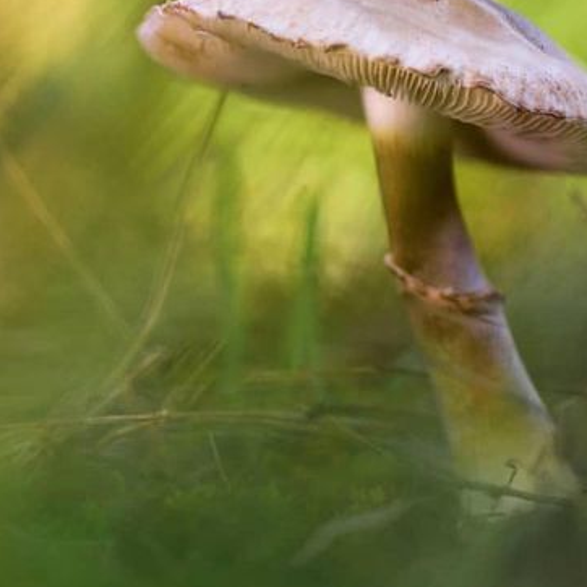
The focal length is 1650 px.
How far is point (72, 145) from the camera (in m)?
0.195
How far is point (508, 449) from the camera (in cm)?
15.8
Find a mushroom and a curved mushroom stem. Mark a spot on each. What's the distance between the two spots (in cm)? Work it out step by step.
Mushroom: at (417, 137), depth ≈ 16.9 cm
Curved mushroom stem: at (459, 315), depth ≈ 16.4 cm
Gap in the image plane ≈ 1.8 cm
Depth gap = 16.9 - 16.4 = 0.5 cm
Straight-line distance = sqrt(gap in the image plane^2 + depth gap^2) = sqrt(1.8^2 + 0.5^2) = 1.9 cm
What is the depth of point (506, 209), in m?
0.210
